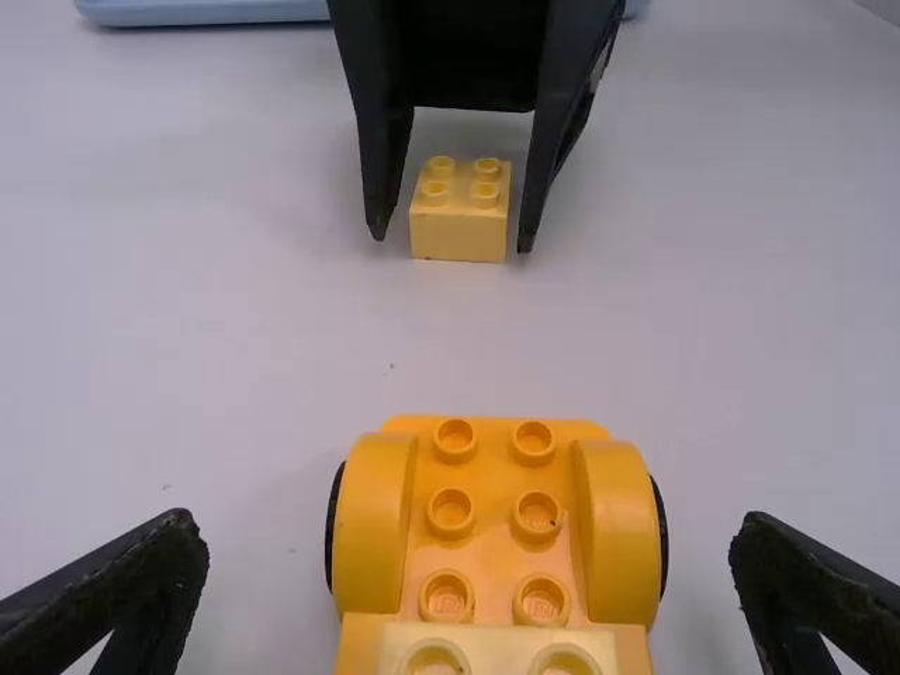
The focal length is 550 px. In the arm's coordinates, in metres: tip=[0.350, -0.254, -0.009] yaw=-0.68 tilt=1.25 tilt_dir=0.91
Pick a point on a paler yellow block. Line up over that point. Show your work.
Paler yellow block: pixel (499, 651)
Spot straight below the gripper: (466, 553)
Gap right in the image ≈ 0.005 m
Gap up in the image ≈ -0.020 m
Image right, in the arm's axes = (cos(yaw), sin(yaw)) = (cos(-0.68), sin(-0.68)) = (0.778, -0.629)
Image up, in the arm's axes = (-sin(yaw), cos(yaw)) = (0.629, 0.778)
Move = gap right × image right + gap up × image up = 0.005 × (0.778, -0.629) + (-0.020) × (0.629, 0.778) = (-0.009, -0.019) m
Goal = tip + move = (0.350, -0.254) + (-0.009, -0.019) = (0.341, -0.273) m
Distance to move = √((-0.009)² + (-0.019)²) = 0.021 m
Lined up before moving (within 0.02 m)? 0.021 ≥ 0.02, so no
